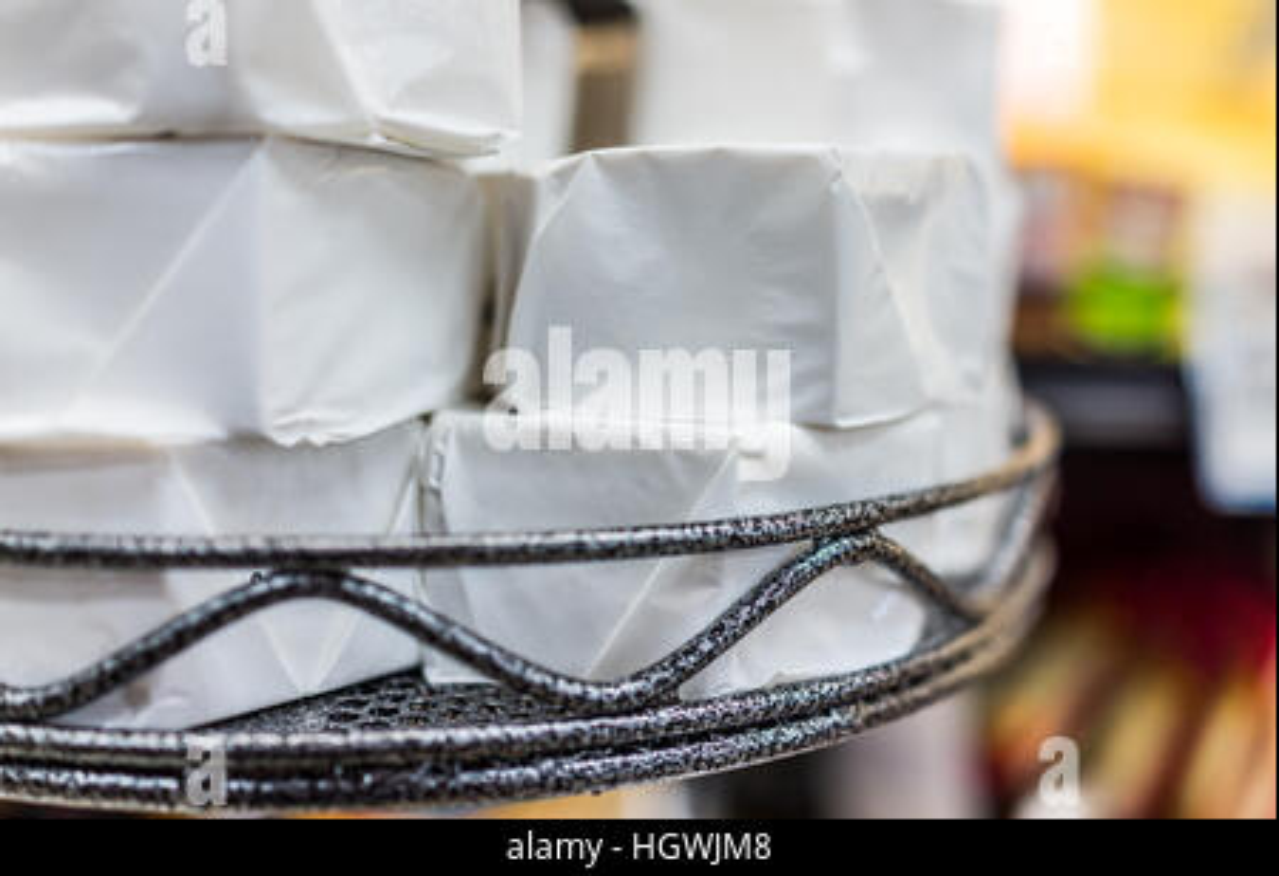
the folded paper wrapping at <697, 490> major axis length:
11.0 centimeters
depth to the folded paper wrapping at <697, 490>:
35.8 centimeters
